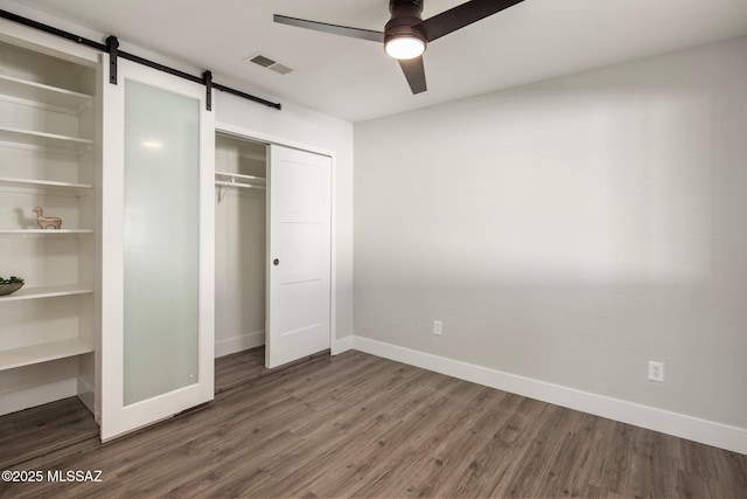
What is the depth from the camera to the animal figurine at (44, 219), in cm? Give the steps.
Opposite edges: (32, 211), (61, 227)
Actual size across the view ≈ 22.3 cm
Size in pixels = √((61 − 32)² + (227 − 211)²) = 33 px
Focal length ≈ 370 px
Distance = focal length × actual size / size in pixels = 370 × 22.3 / 33 = 250.0 cm
